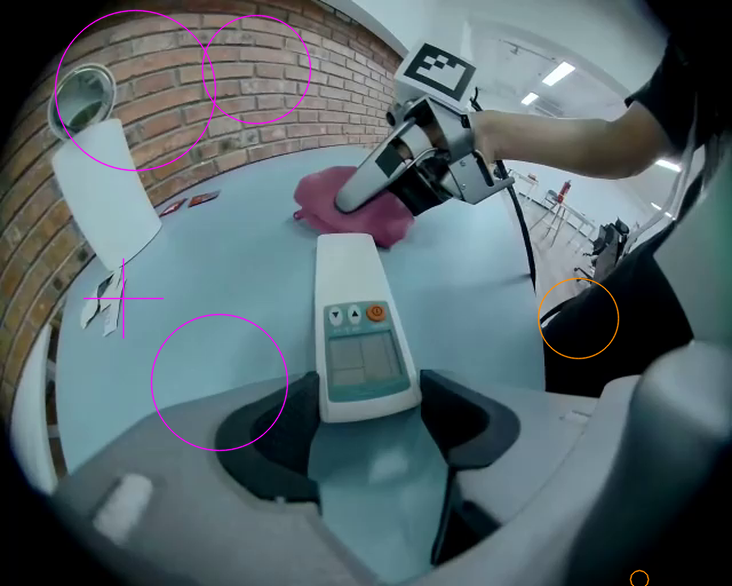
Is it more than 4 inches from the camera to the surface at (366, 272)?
Yes
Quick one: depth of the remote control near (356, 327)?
About 4.0 inches
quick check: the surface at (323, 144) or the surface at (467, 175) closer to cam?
The surface at (467, 175)
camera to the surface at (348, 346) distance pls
About 3.8 inches
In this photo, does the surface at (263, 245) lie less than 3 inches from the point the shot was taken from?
No
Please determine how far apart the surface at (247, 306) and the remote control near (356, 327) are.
About 3.8 inches
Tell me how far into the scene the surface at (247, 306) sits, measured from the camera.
About 4.9 inches
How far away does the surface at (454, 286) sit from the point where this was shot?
About 6.3 inches
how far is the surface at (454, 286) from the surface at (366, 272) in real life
About 3.7 inches
